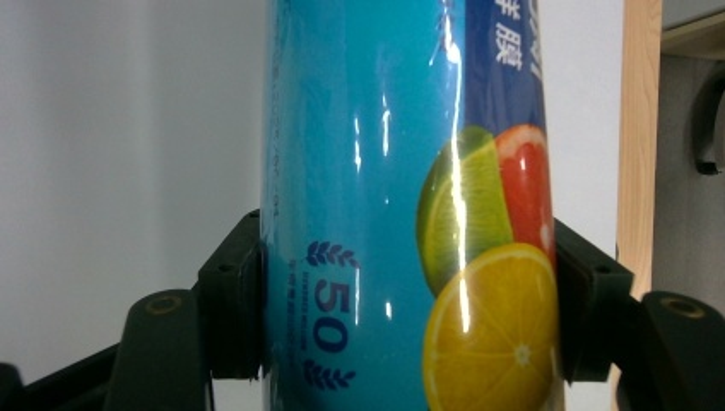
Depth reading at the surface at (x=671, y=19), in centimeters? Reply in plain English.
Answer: Looks like 110.0 cm.
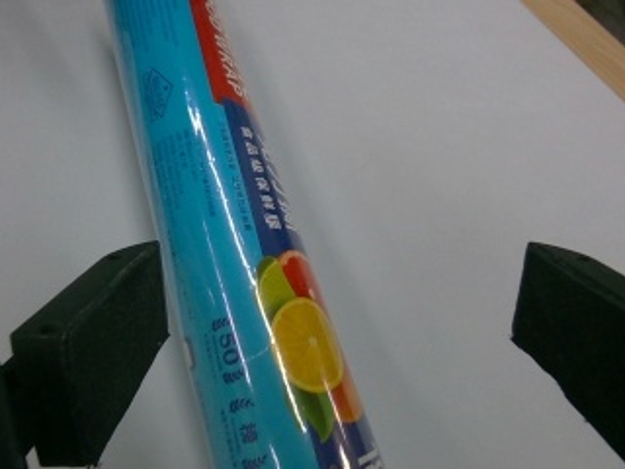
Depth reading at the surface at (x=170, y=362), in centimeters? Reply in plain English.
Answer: Looks like 18.4 cm.
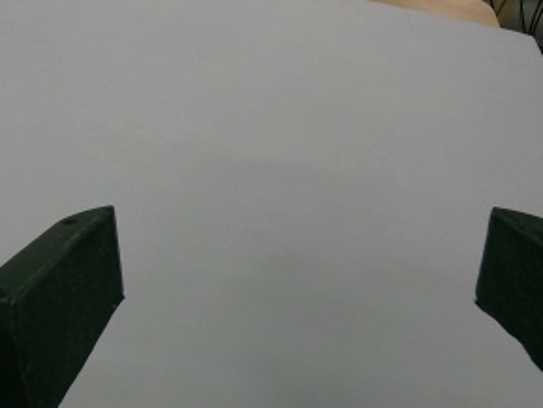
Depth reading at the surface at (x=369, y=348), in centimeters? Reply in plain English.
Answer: Looks like 15.1 cm.
